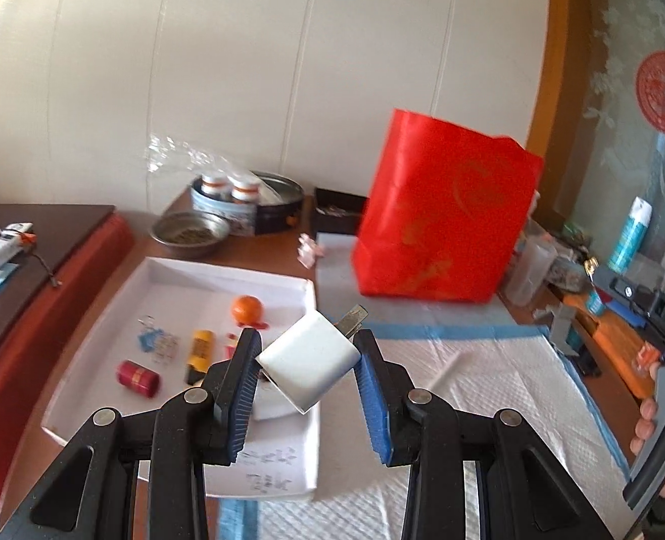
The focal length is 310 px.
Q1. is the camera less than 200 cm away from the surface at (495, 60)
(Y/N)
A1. Y

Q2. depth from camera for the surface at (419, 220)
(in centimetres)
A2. Roughly 43.4 cm

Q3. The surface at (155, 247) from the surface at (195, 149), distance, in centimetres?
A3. Roughly 29.9 cm

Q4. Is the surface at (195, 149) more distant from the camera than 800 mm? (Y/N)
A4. N

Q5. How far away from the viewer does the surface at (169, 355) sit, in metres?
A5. Roughly 0.319 m

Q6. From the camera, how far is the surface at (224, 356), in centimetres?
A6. Roughly 34.2 cm

